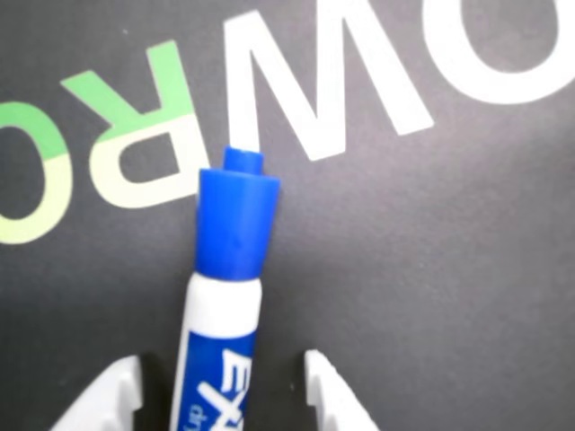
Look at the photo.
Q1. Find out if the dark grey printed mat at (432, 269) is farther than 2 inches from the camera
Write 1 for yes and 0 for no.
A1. 1

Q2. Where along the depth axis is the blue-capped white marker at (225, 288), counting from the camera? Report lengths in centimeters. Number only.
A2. 6.5

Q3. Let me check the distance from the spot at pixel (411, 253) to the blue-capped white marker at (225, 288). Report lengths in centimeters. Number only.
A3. 4.5

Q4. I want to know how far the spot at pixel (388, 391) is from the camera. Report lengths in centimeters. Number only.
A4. 8.0

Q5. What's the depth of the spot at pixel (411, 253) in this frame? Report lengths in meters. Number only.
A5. 0.076

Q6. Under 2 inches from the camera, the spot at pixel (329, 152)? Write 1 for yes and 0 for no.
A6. 0

